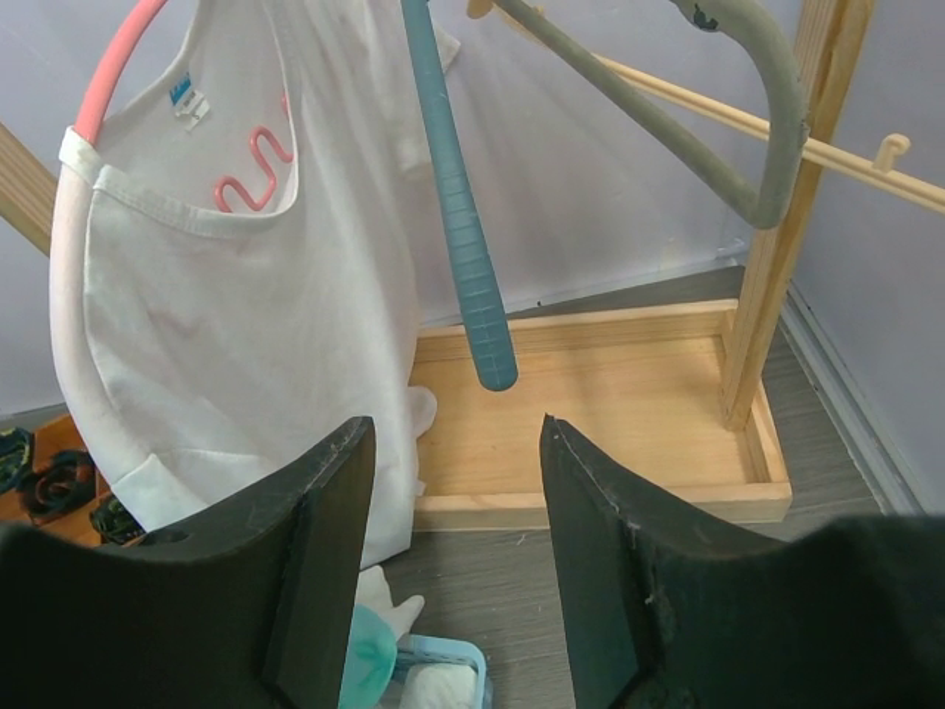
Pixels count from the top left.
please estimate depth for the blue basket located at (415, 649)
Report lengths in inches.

18.2 inches

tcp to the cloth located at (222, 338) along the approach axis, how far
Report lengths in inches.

6.4 inches

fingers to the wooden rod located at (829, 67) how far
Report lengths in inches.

11.2 inches

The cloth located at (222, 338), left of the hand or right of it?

left

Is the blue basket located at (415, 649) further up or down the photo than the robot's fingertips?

down

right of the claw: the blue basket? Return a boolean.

false

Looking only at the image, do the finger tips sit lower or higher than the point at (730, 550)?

higher

